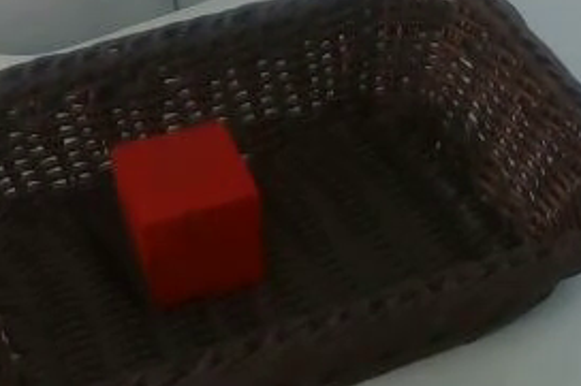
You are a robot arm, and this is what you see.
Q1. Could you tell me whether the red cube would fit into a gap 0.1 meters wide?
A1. Yes.

